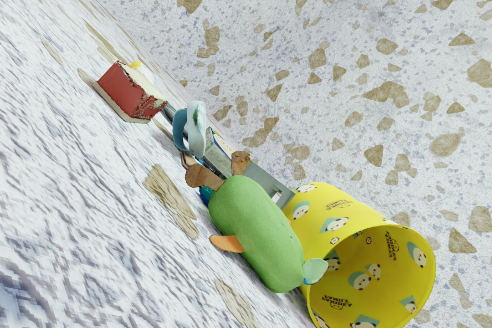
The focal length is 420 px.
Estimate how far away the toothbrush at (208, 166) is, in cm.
97.6
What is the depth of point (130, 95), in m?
0.709
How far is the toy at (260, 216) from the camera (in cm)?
64.7
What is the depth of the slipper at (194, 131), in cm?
89.6
